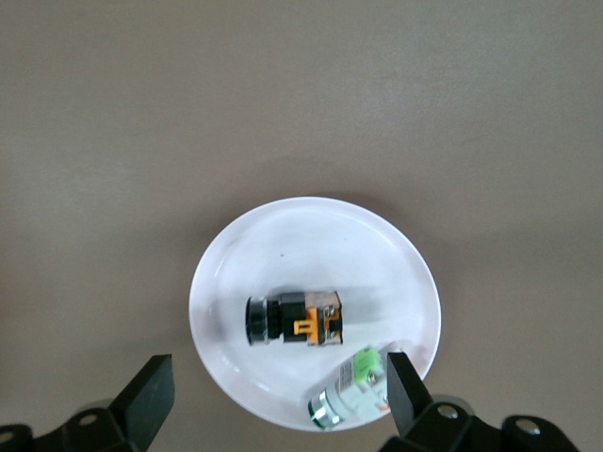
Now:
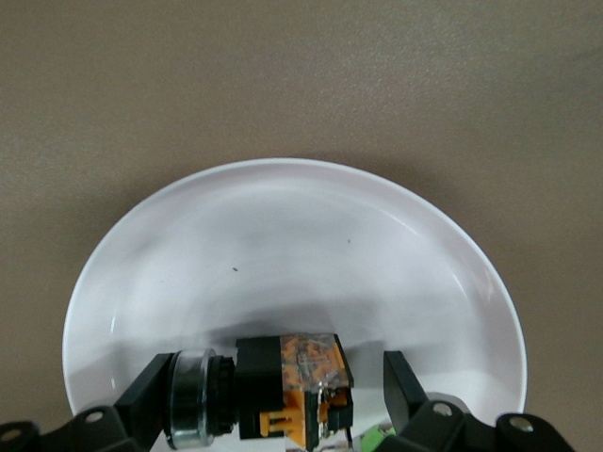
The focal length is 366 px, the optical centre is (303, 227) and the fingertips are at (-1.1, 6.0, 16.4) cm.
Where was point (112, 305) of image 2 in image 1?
[214, 273]
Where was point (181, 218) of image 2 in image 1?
[253, 228]
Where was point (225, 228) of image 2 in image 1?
[276, 233]
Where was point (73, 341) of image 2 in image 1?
[196, 288]
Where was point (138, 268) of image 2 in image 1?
[229, 254]
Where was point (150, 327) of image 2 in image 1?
[233, 286]
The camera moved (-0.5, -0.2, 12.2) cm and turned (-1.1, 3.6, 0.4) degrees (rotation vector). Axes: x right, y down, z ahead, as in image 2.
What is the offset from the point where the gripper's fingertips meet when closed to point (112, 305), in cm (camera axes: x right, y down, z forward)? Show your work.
In image 1: (214, 273)
Lens distortion: small
Corrected for the turn = (214, 273) rotated by (1.1, -3.6, -0.4) degrees = (190, 267)
Parallax in x = 190 - 112 = 78 px
Pixels from centre = 190 - 303 = -113 px
Depth = (focal length * move right - pixels from centre * move ahead) / parallax = (366 * (-0.5) - (-113) * 12.2) / 78 = (-183 - (-1378.6)) / 78 = 1195.6 / 78 = 15.3 cm
Right of the camera = (x - centre x) * depth / focal length = (112 - 303) * 15.3 / 366 = -8.0 cm
Down from the camera = (y - centre y) * depth / focal length = (305 - 227) * 15.3 / 366 = 3.3 cm
From the fingertips = (right, down, depth) - fingertips = (-8.0, 3.3, 15.3) - (-1.1, 6.0, 16.4) = (-6.9, -2.7, -1.1) cm
Between the fingers? no
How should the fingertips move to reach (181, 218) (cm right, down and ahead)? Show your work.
In image 1: (253, 228)
Lens distortion: small
Corrected for the turn = (253, 228) rotated by (1.1, -3.6, -0.4) degrees = (229, 221)
Parallax in x = 229 - 181 = 48 px
Pixels from centre = 229 - 303 = -74 px
Depth = (focal length * move right - pixels from centre * move ahead) / parallax = (366 * (-0.5) - (-74) * 12.2) / 48 = (-183 - (-902.8)) / 48 = 719.8 / 48 = 15.0 cm
Right of the camera = (x - centre x) * depth / focal length = (181 - 303) * 15.0 / 366 = -5.0 cm
Down from the camera = (y - centre y) * depth / focal length = (218 - 227) * 15.0 / 366 = -0.4 cm
From the fingertips = (right, down, depth) - fingertips = (-5.0, -0.4, 15.0) - (-1.1, 6.0, 16.4) = (-3.9, -6.4, -1.4) cm
Between the fingers? no
